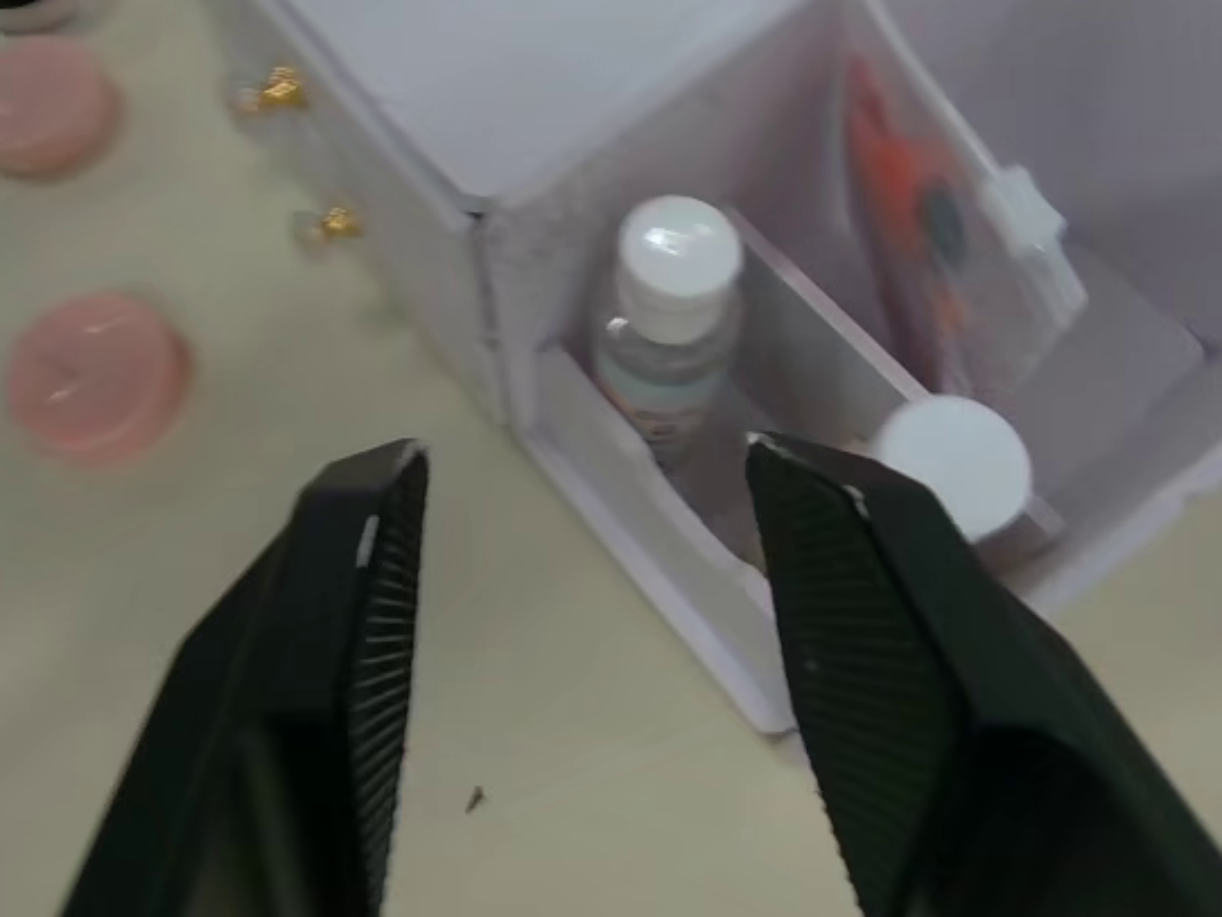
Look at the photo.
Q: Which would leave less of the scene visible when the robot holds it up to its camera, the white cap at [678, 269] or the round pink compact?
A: the round pink compact
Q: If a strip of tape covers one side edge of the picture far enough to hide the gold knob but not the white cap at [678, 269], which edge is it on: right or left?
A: left
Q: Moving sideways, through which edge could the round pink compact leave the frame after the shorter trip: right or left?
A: left
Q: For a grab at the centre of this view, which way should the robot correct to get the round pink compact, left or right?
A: left
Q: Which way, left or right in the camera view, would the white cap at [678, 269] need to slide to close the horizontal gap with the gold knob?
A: left
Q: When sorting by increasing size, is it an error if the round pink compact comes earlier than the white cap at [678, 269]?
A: yes
